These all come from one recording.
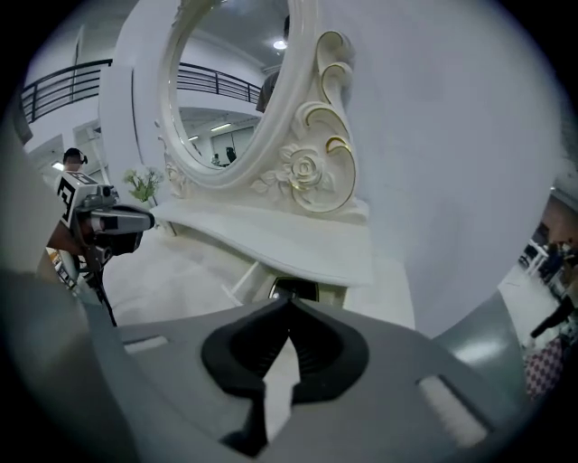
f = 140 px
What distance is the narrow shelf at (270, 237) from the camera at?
231 mm
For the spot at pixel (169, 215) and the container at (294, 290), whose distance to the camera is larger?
The spot at pixel (169, 215)
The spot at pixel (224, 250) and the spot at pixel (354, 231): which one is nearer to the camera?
The spot at pixel (354, 231)
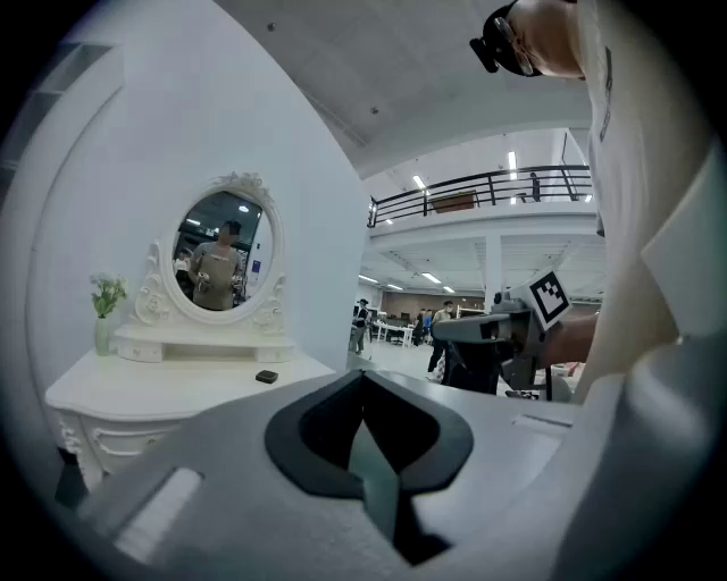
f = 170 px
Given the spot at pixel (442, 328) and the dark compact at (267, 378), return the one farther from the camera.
The dark compact at (267, 378)
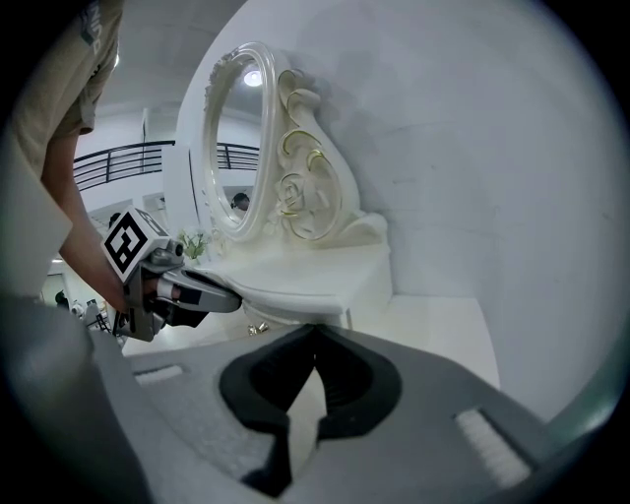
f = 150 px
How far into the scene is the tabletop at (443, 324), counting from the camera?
128 mm
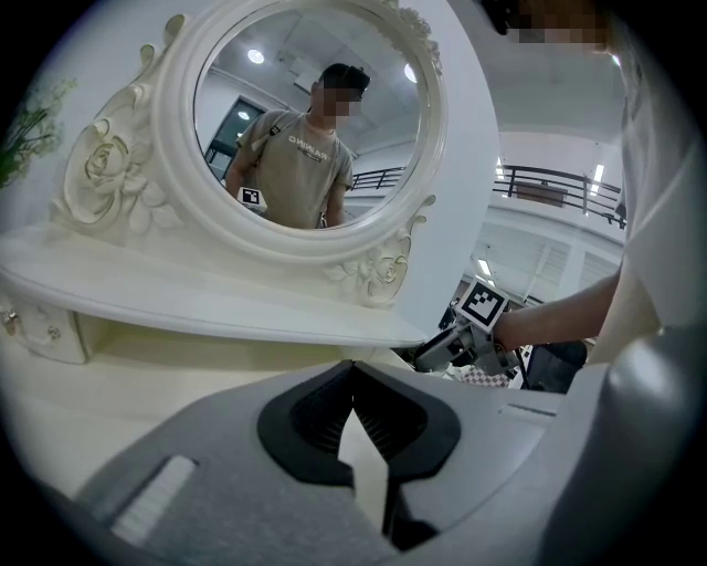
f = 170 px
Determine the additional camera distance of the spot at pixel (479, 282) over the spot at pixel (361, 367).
133 mm
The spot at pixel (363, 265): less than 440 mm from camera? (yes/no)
Yes
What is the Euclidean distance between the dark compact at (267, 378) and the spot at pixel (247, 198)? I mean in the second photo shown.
832 mm
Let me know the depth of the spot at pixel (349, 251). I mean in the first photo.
194 mm
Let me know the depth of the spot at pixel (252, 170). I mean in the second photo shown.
678 mm
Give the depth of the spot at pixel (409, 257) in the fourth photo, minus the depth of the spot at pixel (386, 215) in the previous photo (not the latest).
235 mm
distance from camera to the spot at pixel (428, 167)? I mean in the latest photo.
341 mm
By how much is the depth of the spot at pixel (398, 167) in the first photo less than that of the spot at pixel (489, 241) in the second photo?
2069 mm
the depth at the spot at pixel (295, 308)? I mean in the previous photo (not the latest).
96 mm
